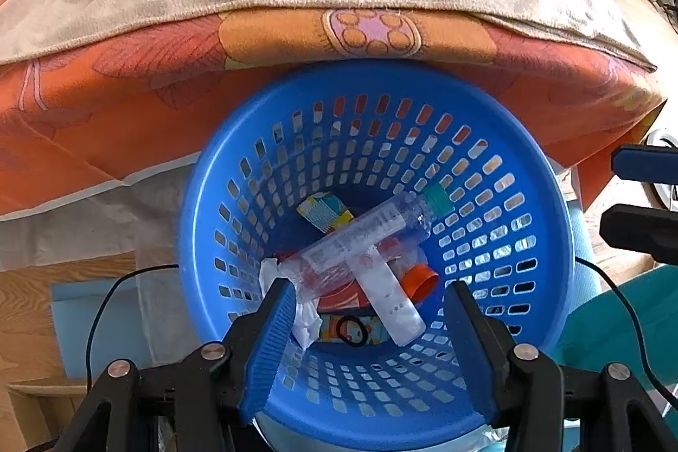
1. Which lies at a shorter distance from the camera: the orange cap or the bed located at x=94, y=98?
bed
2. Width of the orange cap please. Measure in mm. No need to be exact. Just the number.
40
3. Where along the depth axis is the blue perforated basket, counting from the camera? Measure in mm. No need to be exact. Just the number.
218
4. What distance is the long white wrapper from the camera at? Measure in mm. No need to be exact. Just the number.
354
